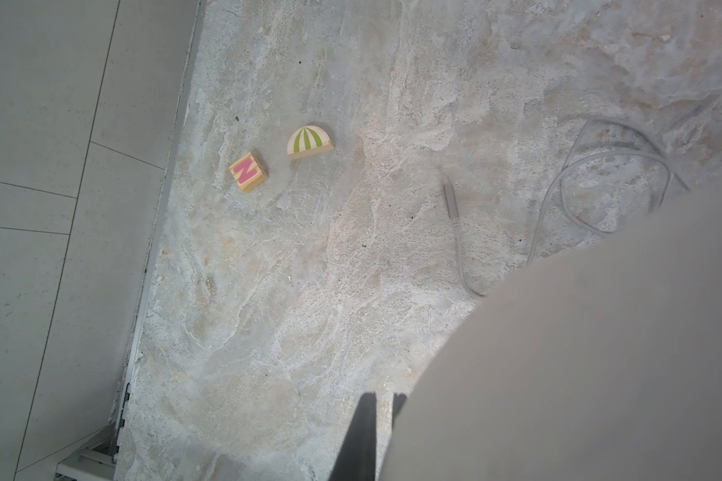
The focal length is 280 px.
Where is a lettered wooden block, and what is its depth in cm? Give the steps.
Location: (249, 173)
Edges: (238, 160), (257, 186)
Apparent span = √((257 - 238)² + (186 - 160)²) = 32 px
True span ≈ 3.4 cm
Depth = focal length × true span / apparent span = 280 × 3.4 / 32 = 29.8 cm
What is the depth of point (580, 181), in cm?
27.8
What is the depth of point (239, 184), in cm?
31.2
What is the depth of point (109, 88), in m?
0.319
